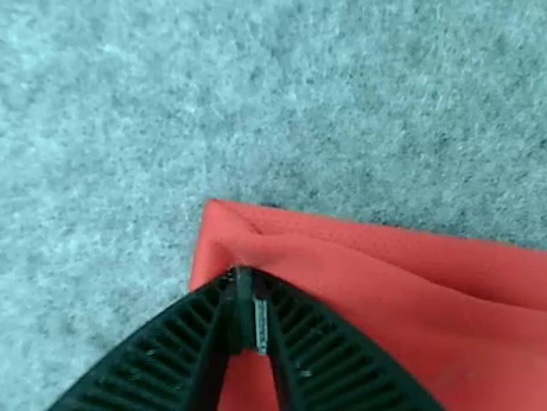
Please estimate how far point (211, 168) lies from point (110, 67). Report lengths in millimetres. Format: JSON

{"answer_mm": 29}

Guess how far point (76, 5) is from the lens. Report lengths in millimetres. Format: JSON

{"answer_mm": 108}

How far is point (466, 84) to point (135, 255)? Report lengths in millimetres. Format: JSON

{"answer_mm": 83}

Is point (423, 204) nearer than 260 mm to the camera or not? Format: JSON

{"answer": true}

